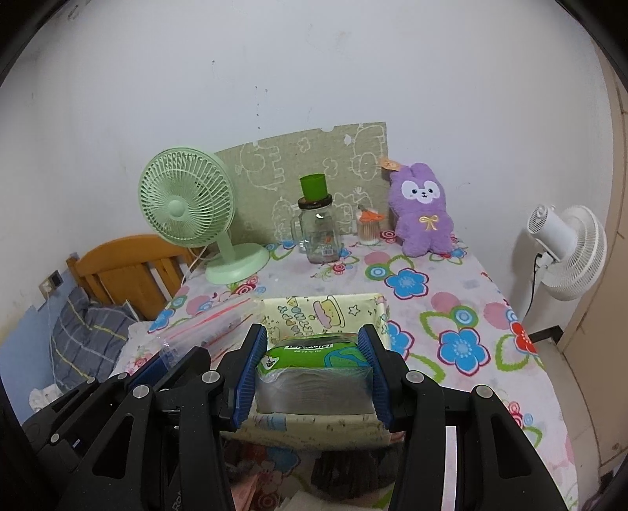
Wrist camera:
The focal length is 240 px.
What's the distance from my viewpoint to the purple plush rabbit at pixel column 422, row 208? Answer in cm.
45.9 cm.
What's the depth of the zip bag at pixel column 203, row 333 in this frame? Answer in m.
0.145 m or so.
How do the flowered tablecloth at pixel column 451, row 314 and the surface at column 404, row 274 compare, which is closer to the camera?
Looks like the flowered tablecloth at pixel column 451, row 314.
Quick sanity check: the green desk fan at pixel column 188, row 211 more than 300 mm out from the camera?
Yes.
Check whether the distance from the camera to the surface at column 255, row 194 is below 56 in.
Yes.
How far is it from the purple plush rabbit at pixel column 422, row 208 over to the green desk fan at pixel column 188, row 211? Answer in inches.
The distance is about 18.2 in.
